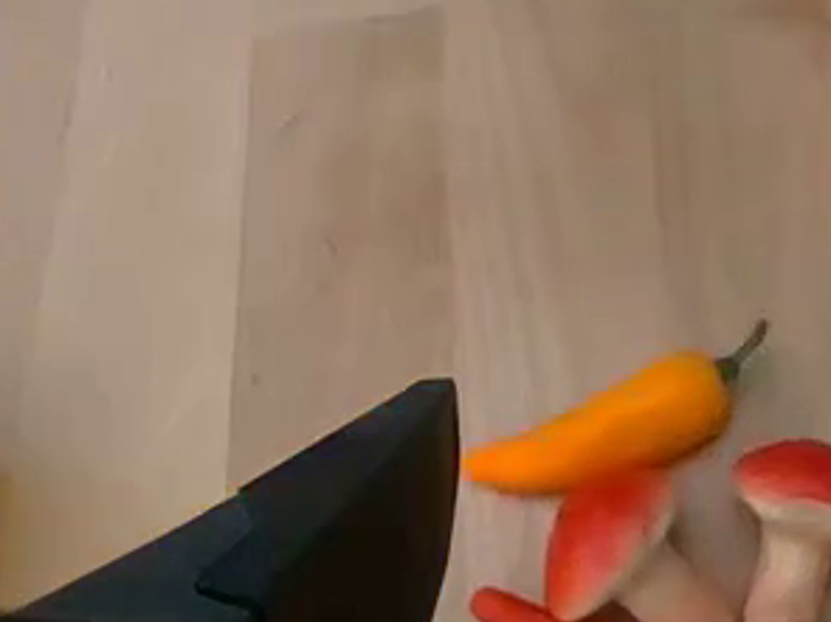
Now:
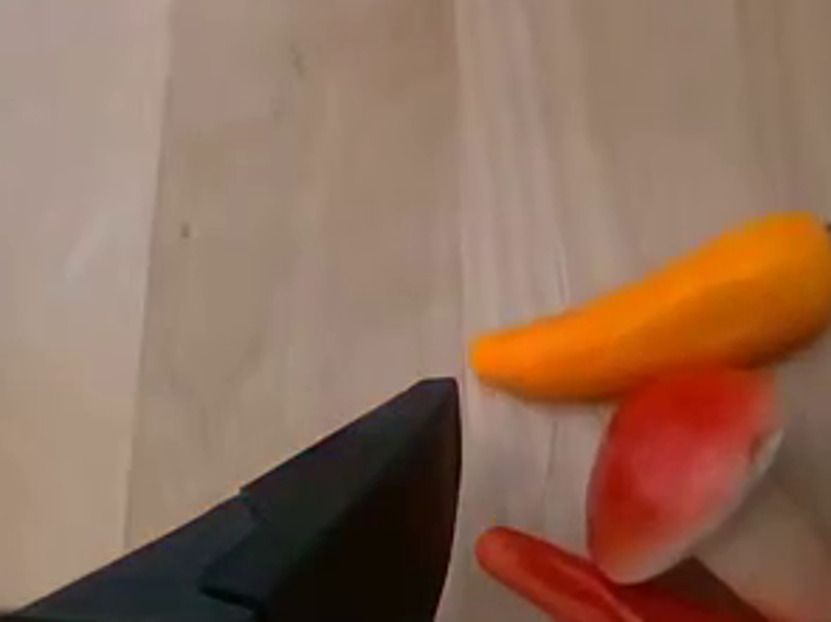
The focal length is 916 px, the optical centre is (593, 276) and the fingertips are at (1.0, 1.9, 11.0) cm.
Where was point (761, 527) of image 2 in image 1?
[663, 578]
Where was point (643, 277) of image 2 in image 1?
[586, 401]
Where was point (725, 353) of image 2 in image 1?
[637, 458]
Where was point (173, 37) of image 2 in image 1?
[242, 234]
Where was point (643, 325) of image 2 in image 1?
[584, 438]
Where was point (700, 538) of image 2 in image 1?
[619, 586]
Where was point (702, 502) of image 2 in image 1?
[621, 561]
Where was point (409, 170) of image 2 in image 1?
[417, 329]
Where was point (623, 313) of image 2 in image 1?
[571, 429]
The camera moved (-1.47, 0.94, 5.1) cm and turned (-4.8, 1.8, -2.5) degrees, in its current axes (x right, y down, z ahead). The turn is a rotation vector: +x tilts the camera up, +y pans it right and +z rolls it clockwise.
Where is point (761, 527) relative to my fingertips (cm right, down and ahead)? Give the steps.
Same point in image 1: (663, 578)
Lens distortion: small
Without the rotation = (663, 578) rotated by (4.8, -1.8, 2.5) degrees = (622, 497)
Disparity in x = 622 − 761 = -139 px
Pixels from centre = 622 − 593 = 29 px
Depth = (focal length × move right − pixels from centre × move ahead) ÷ disparity = (916 × (-1.47) − 29 × 5.1) ÷ (-139) = (-1346.52 − 147.9) ÷ (-139) = -1494.42 ÷ (-139) = 10.8 cm
Right of the camera = (x − centre x) × depth ÷ focal length = (761 − 593) × 10.8 ÷ 916 = 2.0 cm
Down from the camera = (y − centre y) × depth ÷ focal length = (527 − 276) × 10.8 ÷ 916 = 3.0 cm
Offset = (right, down, depth) − fingertips = (2.0, 3.0, 10.8) − (1.0, 1.9, 11.0) = (1.0, 1.1, -0.2) cm
Between the fingers? yes
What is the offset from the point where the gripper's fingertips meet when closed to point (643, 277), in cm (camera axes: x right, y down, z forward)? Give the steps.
Same point in image 1: (586, 401)
Lens distortion: small
Without the rotation = (586, 401) rotated by (4.8, -1.8, 2.5) degrees = (554, 323)
Disparity in x = 554 − 643 = -89 px
Pixels from centre = 554 − 593 = -39 px
Depth = (focal length × move right − pixels from centre × move ahead) ÷ disparity = (916 × (-1.47) − (-39) × 5.1) ÷ (-89) = (-1346.52 − (-198.9)) ÷ (-89) = -1147.62 ÷ (-89) = 12.9 cm
Right of the camera = (x − centre x) × depth ÷ focal length = (643 − 593) × 12.9 ÷ 916 = 0.7 cm
Down from the camera = (y − centre y) × depth ÷ focal length = (277 − 276) × 12.9 ÷ 916 = 0.0 cm
Offset = (right, down, depth) − fingertips = (0.7, 0.0, 12.9) − (1.0, 1.9, 11.0) = (-0.3, -1.9, 1.9) cm
Between the fingers? no
